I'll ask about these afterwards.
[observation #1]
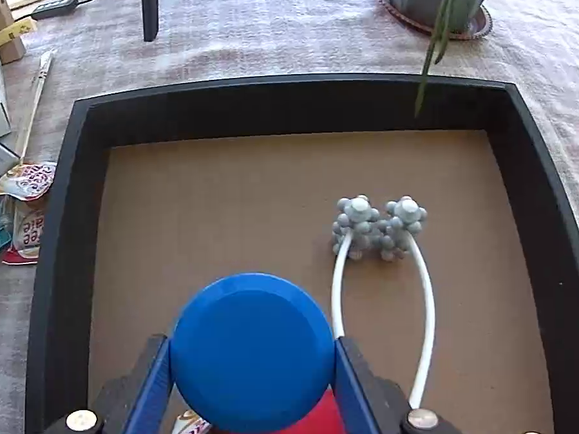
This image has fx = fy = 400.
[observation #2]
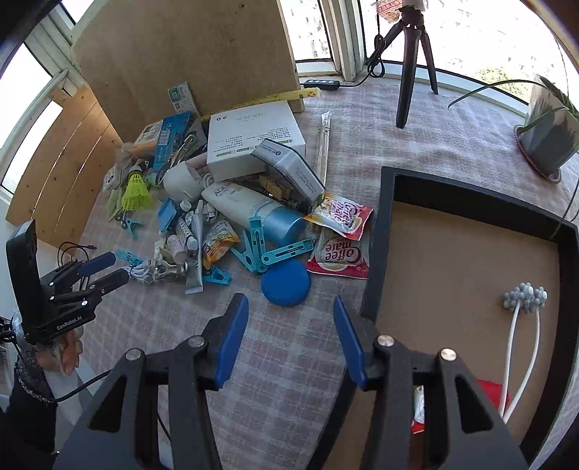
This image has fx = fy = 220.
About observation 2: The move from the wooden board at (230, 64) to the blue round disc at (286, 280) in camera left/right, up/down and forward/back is 91 millimetres right, 315 millimetres down and 46 millimetres back.
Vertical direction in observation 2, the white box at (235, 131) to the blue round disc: down.
